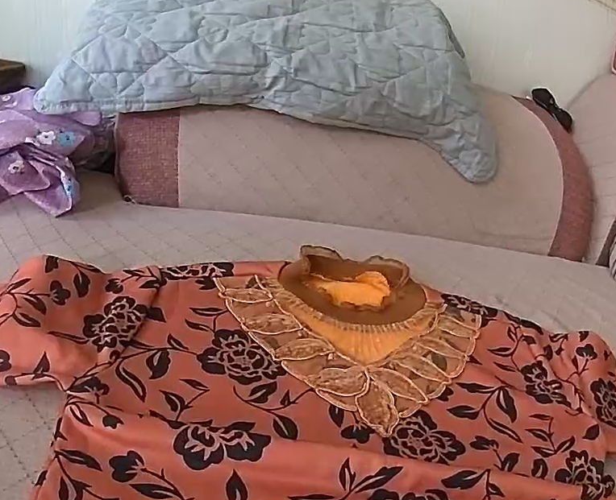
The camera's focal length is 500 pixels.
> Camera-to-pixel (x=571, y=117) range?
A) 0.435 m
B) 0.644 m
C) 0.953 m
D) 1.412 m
C)
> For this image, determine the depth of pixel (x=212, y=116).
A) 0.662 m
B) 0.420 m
A)
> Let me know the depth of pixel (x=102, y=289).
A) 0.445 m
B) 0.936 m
A)
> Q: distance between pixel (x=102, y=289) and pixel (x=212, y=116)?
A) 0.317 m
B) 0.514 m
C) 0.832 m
A)
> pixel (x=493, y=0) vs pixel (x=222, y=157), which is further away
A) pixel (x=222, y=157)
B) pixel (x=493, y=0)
B)
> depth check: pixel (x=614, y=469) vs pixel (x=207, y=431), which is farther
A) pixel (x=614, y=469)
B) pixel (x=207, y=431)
A)
